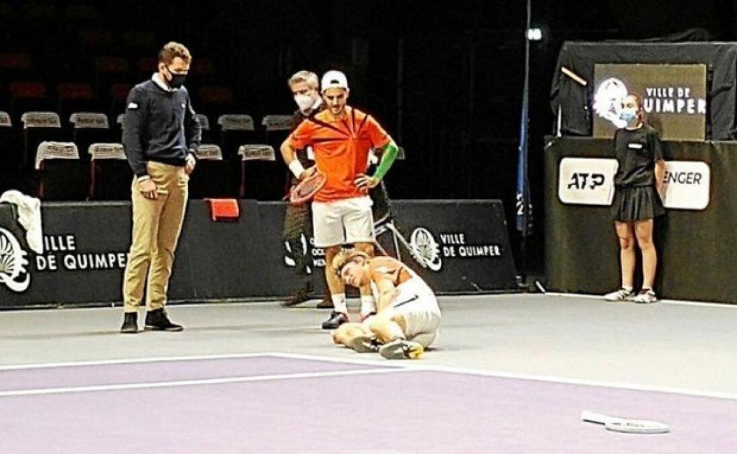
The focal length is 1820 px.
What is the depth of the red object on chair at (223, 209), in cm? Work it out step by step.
Edge pixels: (209, 209), (240, 209)
Actual size ≈ 27.6 cm
Apparent size = 240 − 209 = 31 px
Distance = focal length × actual size / apparent size = 1820 × 27.6 / 31 = 1620.4 cm
